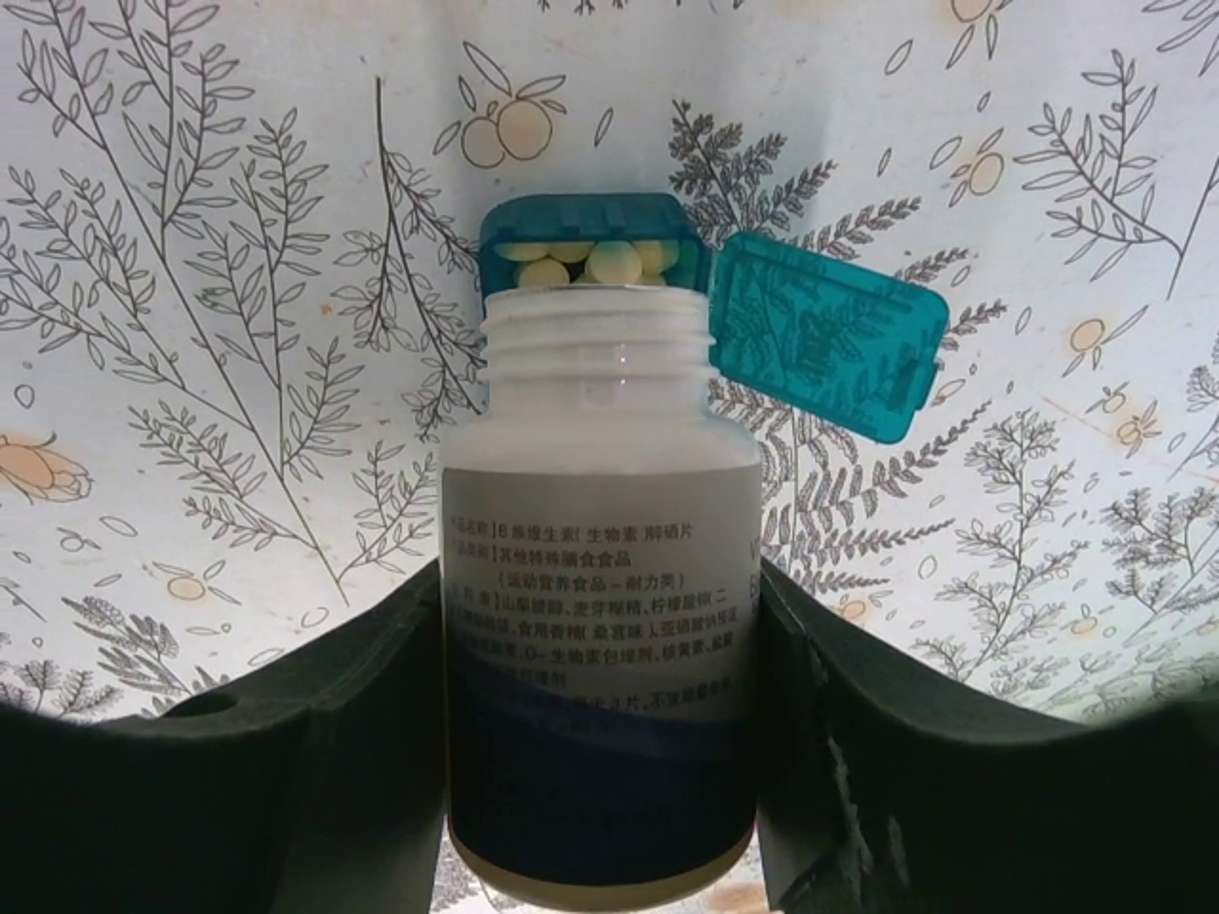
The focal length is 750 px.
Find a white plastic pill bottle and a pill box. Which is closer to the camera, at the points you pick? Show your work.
White plastic pill bottle: at (602, 496), depth ≈ 9.6 cm
Pill box: at (835, 337), depth ≈ 11.9 cm
Comparison: 9.6 < 11.9
Closer: white plastic pill bottle
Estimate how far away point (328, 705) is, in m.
0.073
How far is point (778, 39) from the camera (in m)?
0.126
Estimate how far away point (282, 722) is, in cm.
6.3
